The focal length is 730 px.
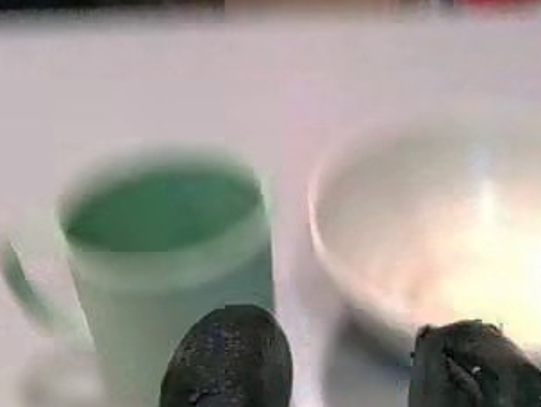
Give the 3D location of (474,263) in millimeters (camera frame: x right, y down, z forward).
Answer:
(93, 28, 332)

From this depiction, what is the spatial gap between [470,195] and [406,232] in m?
0.036

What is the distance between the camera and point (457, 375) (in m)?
0.080

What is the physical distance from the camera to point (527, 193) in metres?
0.336

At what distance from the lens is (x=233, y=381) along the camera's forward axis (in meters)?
0.078

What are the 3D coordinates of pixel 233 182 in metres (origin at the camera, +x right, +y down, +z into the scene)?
(-0.015, -0.007, 0.289)

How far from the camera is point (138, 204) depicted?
0.301 metres

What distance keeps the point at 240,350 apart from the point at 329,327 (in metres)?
0.247

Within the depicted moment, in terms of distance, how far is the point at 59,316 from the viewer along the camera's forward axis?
342 mm

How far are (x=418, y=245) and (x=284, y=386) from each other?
25.7cm

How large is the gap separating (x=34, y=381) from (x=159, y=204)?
0.098 m

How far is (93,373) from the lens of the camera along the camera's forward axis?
1.029 feet

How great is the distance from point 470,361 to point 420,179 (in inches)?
10.53

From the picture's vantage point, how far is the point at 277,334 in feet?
0.314

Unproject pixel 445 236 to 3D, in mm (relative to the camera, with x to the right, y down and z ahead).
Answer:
(82, 16, 339)

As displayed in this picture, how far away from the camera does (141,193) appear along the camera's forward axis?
300 millimetres

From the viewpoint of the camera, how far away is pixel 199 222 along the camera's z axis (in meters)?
0.299
